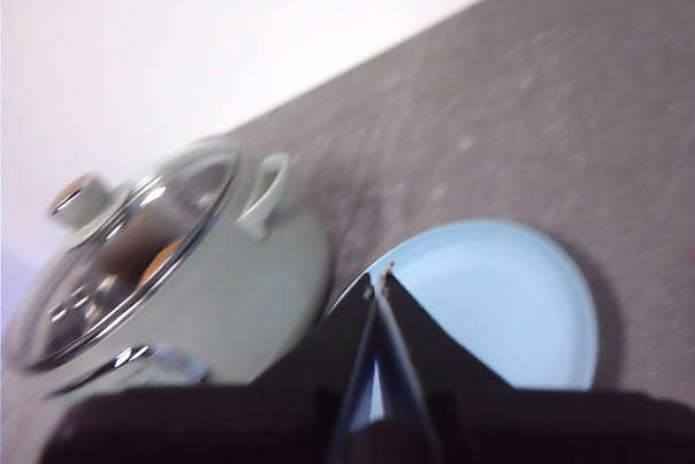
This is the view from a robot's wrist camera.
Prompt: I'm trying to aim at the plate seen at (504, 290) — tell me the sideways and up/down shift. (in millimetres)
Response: right: 84; down: 114

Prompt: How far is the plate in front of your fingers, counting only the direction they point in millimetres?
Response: 176

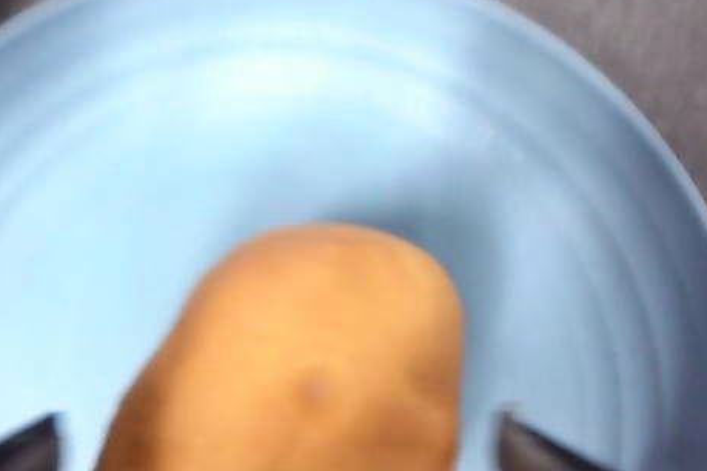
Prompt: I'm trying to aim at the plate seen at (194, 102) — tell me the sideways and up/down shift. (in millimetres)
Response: left: 20; up: 56

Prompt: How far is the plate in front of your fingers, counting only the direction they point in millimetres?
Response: 56

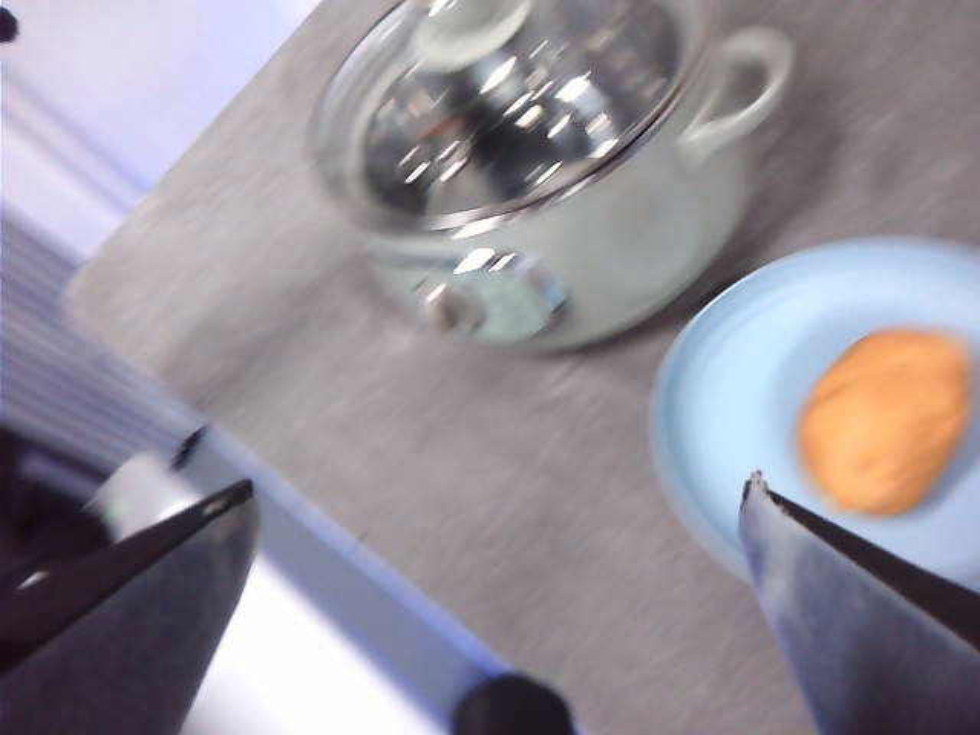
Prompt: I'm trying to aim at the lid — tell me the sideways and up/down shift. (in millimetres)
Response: left: 21; up: 63

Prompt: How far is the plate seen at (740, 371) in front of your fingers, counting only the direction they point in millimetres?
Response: 240

